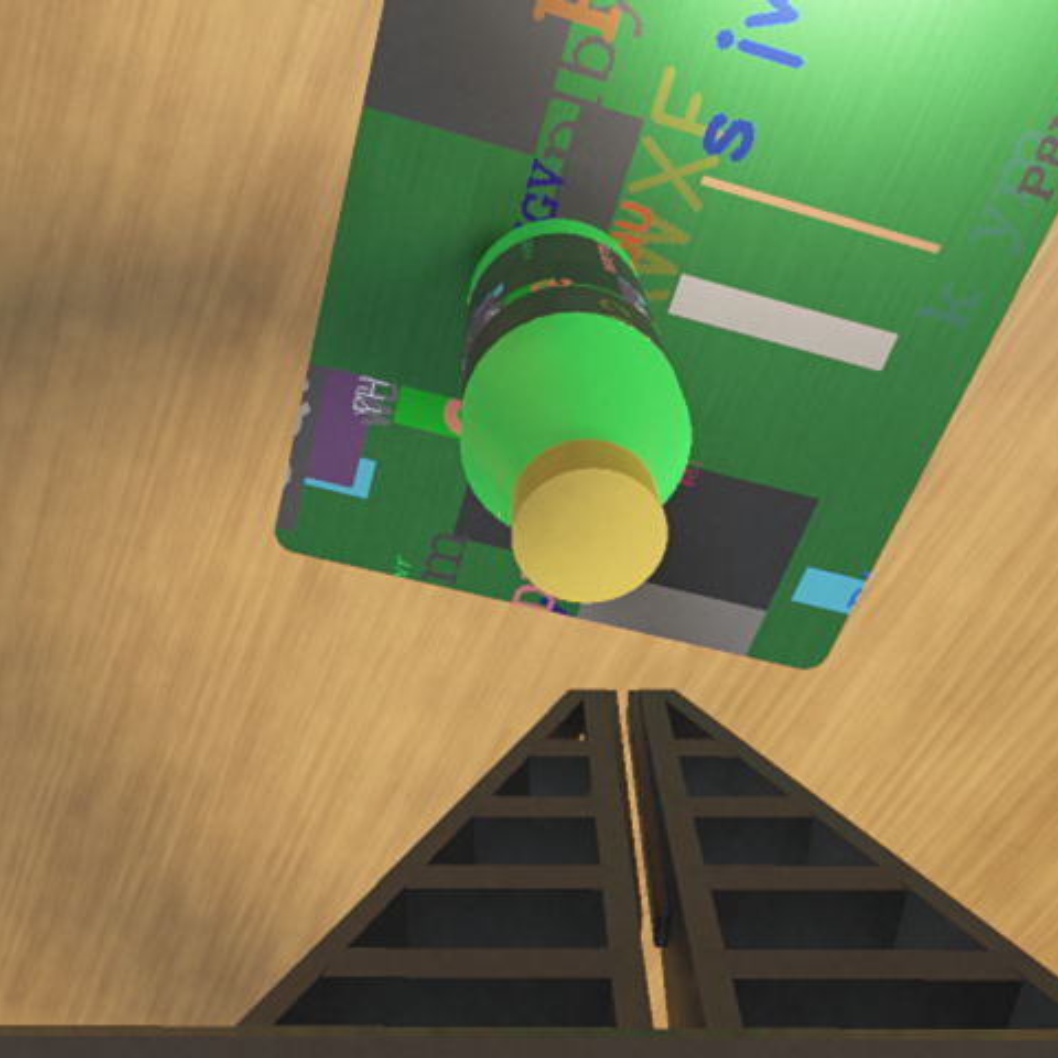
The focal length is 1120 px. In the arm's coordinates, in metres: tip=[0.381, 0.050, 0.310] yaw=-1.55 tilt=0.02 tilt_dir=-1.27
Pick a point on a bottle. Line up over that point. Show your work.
Bottle: at (571, 411)
Spot straight below the gripper: (538, 183)
Offset right in the picture ~ 0.004 m
Offset up in the picture ~ -0.019 m
Picture right, in the arm's axes = (cos(yaw), sin(yaw)) = (cos(-1.55), sin(-1.55)) = (0.021, -1.000)
Picture up, in the arm's axes = (-sin(yaw), cos(yaw)) = (1.000, 0.021)
Move = offset right * picture right + offset up * picture up = 0.004 * (0.021, -1.000) + (-0.019) * (1.000, 0.021) = (-0.019, -0.004) m
Goal = tip + move = (0.381, 0.050) + (-0.019, -0.004) = (0.362, 0.046) m
Distance to move = sqrt((-0.019)**2 + (-0.004)**2) = 0.019 m
Already lined up (within 0.02 m)? 0.019 < 0.02, so yes
